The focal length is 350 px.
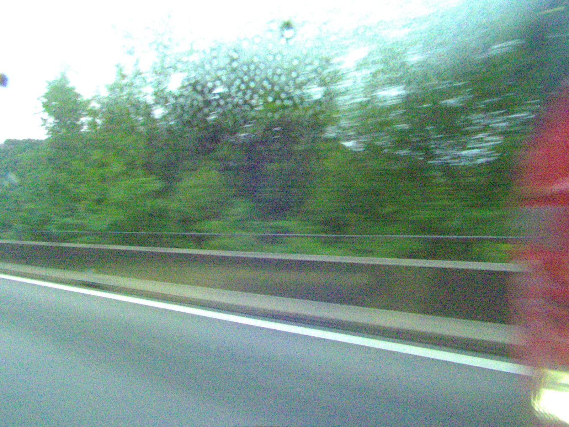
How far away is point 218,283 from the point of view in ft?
23.4

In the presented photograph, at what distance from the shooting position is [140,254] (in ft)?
27.6

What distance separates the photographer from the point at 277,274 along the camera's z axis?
253 inches

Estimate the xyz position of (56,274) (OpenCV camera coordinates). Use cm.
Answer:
(-635, 162, 936)

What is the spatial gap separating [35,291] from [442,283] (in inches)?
329

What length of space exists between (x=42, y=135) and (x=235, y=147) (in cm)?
2383

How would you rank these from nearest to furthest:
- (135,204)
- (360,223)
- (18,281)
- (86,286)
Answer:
(86,286) → (18,281) → (360,223) → (135,204)

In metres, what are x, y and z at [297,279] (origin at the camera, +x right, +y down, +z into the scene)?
(0.23, 1.14, 6.24)

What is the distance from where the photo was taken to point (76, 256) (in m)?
9.82

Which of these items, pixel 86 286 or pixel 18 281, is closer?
pixel 86 286

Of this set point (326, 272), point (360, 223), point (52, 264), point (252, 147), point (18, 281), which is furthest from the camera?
point (252, 147)

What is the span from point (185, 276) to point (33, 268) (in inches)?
247

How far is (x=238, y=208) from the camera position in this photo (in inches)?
698

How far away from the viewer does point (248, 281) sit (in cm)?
677

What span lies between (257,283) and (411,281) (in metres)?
2.77

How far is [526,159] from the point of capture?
541 inches

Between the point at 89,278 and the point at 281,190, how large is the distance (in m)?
12.6

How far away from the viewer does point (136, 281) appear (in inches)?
321

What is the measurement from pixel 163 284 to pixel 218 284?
146 cm

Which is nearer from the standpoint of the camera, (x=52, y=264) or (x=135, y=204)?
(x=52, y=264)

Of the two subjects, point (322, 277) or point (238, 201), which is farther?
point (238, 201)

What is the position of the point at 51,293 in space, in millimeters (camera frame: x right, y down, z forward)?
(-5186, 1697, 7476)

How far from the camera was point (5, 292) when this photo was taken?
7432mm
